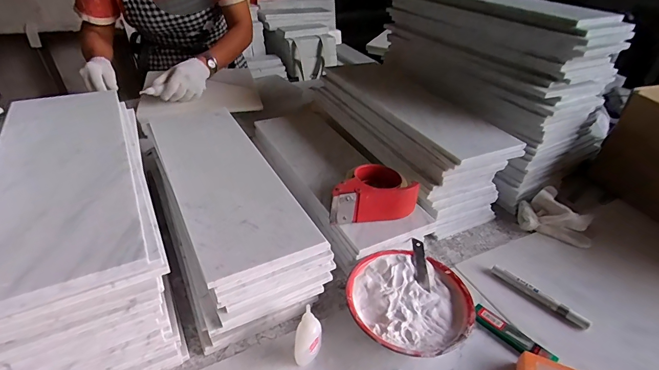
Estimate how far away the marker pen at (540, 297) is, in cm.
56.1
